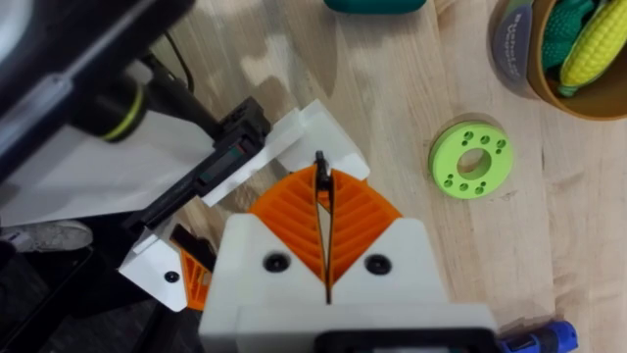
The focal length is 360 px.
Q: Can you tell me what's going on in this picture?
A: A gripper with ribbed fingers hangs over a pale tabletop holding a round disc with holes, a container with a toy corn cob in it and a few other objects, with more robotic equipment on the left.
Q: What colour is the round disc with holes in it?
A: Lime green
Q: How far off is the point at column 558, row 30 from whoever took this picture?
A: 0.288 m
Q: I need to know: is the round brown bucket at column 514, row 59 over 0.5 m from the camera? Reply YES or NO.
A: NO
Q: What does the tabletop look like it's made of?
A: It looks like light-coloured wood.
